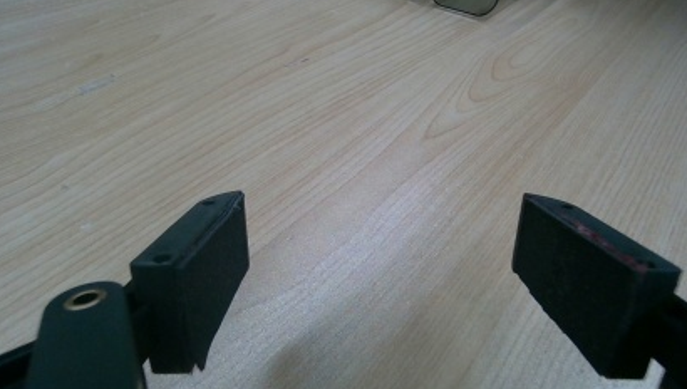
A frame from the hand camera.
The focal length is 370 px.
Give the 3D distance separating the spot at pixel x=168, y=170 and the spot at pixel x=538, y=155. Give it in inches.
7.9 inches
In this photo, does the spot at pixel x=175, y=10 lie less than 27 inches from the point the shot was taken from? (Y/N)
Y
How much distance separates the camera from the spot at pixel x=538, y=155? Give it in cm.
20.0 centimetres
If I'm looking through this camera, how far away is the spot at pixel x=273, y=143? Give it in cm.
20.7 centimetres
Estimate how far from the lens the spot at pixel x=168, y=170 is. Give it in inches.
7.6 inches
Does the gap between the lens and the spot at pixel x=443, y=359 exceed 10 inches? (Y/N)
N
